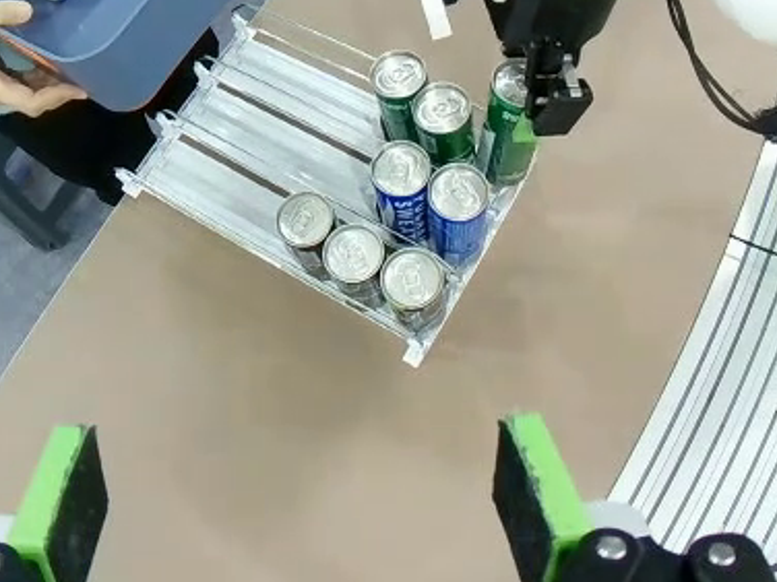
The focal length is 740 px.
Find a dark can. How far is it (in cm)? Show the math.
Pixel: (443, 108)
Opposite edges: (416, 126), (472, 121)
Span in pixels = sqrt((472 - 416)^2 + (126 - 121)^2) = 56 px
Actual span: about 4.8 cm
Distance = focal length * actual span / span in pixels = 740 * 4.8 / 56 = 63.4 cm
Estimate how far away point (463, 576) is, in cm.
61.4
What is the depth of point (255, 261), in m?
0.77
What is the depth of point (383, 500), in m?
0.65
